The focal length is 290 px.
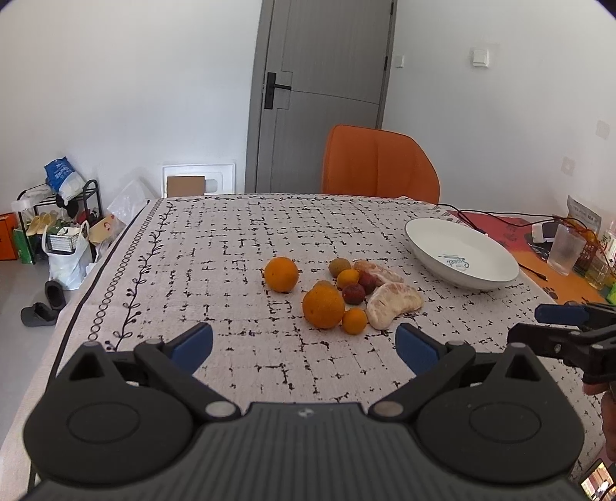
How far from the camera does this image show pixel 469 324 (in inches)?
11.62

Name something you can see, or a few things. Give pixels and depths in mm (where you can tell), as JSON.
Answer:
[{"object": "glass", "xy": [565, 249]}, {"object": "orange chair", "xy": [379, 169], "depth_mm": 945}, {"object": "rack", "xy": [100, 200], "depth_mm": 1511}, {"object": "empty white bowl", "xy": [461, 253], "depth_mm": 449}]

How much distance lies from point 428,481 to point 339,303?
9.12 inches

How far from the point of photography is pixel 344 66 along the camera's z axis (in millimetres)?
1511

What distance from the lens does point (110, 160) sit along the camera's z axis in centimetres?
142.3

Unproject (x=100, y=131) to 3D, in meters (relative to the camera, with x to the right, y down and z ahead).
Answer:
(-1.265, -0.774, 1.311)

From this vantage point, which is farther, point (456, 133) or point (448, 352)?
point (456, 133)

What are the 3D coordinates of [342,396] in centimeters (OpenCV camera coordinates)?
(2.9, 11.1, 20.7)

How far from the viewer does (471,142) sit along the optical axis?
1.05 m

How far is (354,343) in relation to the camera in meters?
0.26

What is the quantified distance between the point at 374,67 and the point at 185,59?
1191mm

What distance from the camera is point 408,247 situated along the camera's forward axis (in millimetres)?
455

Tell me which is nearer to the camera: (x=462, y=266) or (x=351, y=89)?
(x=462, y=266)

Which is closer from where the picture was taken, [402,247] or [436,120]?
[402,247]

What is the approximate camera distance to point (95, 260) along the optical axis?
1.35m

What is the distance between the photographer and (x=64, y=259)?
3.864 ft

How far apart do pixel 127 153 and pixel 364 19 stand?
5.715 ft

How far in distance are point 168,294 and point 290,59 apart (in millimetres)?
1664
